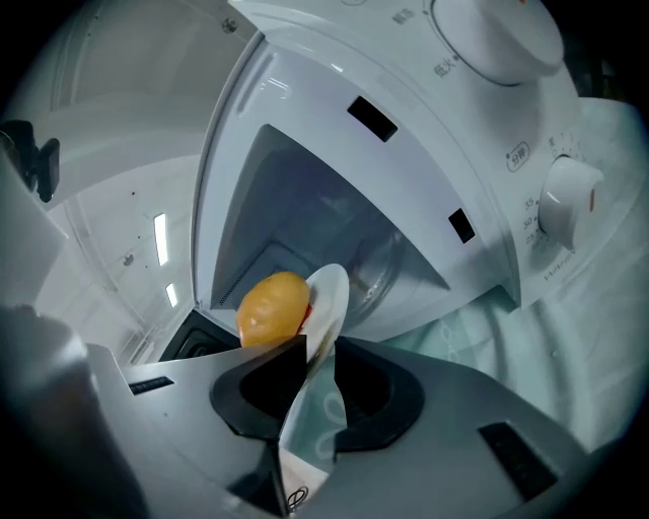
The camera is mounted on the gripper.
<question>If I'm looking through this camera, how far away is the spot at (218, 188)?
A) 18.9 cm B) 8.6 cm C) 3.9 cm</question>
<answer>B) 8.6 cm</answer>
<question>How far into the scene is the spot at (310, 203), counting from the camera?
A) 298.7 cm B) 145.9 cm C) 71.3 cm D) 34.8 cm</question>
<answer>D) 34.8 cm</answer>
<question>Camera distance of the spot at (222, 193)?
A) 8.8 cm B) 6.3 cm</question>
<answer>A) 8.8 cm</answer>
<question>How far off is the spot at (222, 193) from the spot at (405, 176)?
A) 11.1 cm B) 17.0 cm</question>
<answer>A) 11.1 cm</answer>
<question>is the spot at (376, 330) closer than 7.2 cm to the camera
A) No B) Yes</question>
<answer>A) No</answer>
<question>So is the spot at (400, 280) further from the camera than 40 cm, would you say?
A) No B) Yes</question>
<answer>A) No</answer>
